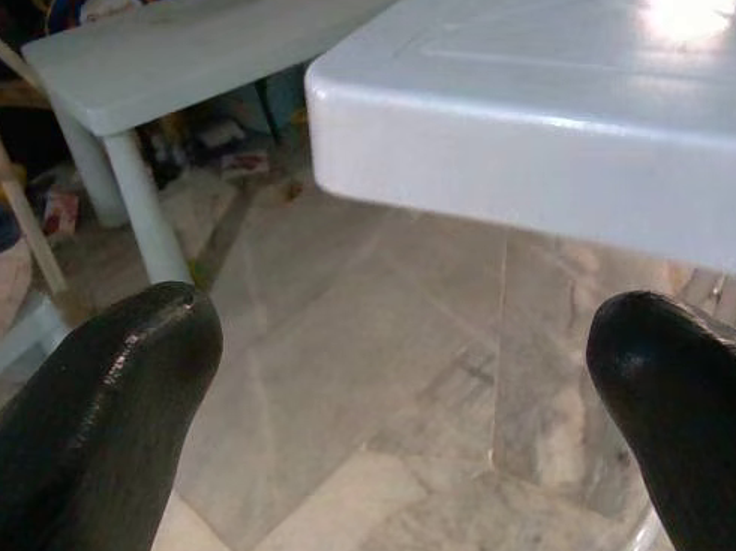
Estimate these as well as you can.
Depth difference? the surface at (248, 437) vs. the surface at (601, 125).
32.8 inches
Which is at less depth: the surface at (717, 451) or the surface at (423, 508)?
the surface at (717, 451)
How far into the scene is the surface at (496, 496), counting from the camera?
34.6 inches
Taking depth into account, what's the distance between the surface at (639, 74) and the surface at (248, 437)?
36.2 inches
Which would the camera see as farther away: the surface at (687, 126) or the surface at (639, 74)?
the surface at (639, 74)
